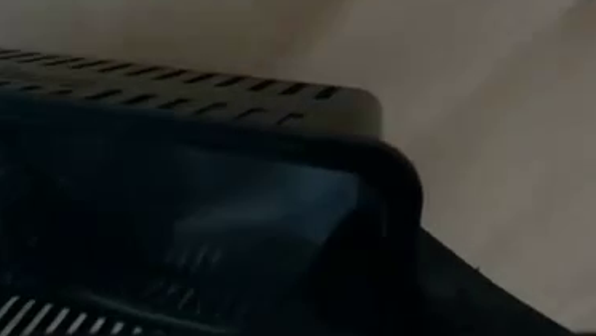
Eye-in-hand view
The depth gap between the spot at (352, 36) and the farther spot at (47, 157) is 29mm.
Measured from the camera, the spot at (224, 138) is 93mm away.
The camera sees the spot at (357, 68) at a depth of 159mm.
